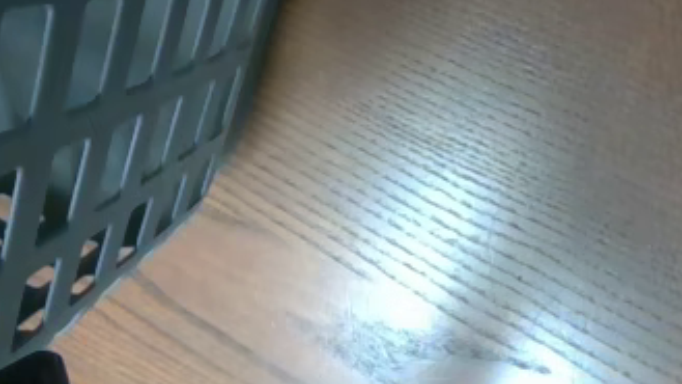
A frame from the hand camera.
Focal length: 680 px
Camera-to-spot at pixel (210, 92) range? 23 cm.
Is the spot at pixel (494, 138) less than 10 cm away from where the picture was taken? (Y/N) N
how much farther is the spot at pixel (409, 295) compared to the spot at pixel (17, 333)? It's 13 cm deeper.
